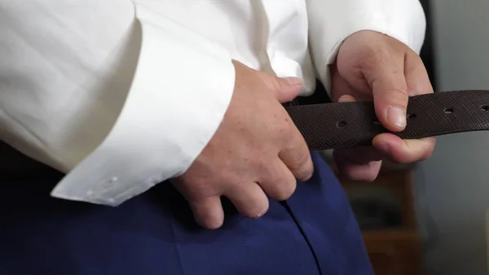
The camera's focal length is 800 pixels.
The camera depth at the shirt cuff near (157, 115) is 49.8 cm.
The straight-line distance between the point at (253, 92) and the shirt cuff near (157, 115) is 7.2 cm.
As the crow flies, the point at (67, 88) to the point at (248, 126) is 11.8 cm.
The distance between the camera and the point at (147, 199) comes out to 56.8 cm.
